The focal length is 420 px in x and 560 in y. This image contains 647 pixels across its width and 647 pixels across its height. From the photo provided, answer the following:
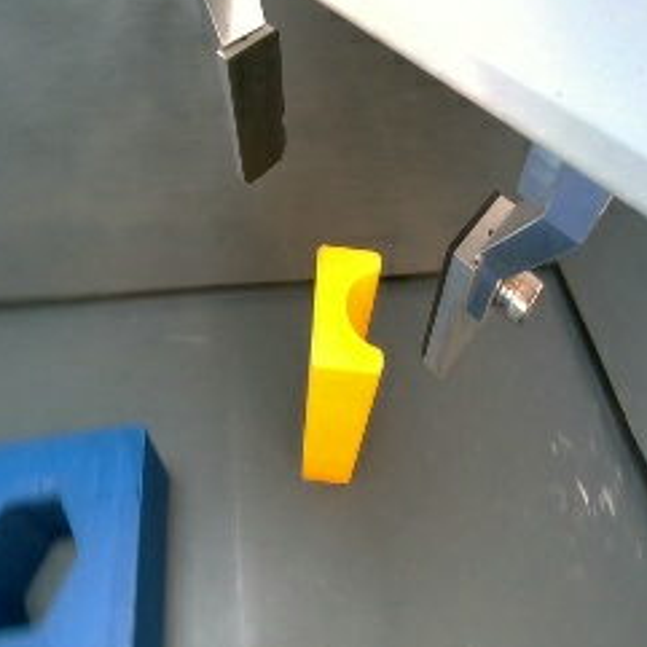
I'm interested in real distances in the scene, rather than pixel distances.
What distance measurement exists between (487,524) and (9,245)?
325 mm

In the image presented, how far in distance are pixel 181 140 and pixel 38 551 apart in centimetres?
19.2

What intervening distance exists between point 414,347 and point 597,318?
132 millimetres

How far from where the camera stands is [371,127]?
11.21 inches

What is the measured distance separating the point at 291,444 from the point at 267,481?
0.073ft

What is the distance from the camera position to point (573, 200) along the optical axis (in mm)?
85

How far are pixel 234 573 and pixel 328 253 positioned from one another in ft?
0.447

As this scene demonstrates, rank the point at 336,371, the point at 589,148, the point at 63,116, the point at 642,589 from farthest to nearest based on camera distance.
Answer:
the point at 63,116
the point at 642,589
the point at 336,371
the point at 589,148

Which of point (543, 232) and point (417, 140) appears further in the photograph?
point (417, 140)

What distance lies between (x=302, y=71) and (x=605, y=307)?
0.796 ft

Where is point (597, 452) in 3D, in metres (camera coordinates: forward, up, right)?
(0.267, -0.062, 0.176)

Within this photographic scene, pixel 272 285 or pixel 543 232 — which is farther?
pixel 272 285

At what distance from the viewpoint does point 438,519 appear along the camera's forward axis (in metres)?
0.242

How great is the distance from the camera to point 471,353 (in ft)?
0.960

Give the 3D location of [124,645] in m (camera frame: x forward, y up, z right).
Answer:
(0.161, -0.094, -0.077)

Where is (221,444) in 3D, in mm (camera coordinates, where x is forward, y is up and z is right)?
(251, -54, -61)

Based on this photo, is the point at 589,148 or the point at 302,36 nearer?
the point at 589,148

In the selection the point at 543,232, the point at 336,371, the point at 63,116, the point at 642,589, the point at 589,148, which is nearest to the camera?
the point at 589,148

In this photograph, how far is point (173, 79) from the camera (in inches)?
10.33

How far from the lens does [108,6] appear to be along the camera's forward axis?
0.821ft

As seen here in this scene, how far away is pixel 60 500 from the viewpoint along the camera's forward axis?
184mm

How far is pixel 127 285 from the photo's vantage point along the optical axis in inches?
11.14

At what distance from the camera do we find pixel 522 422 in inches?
10.72
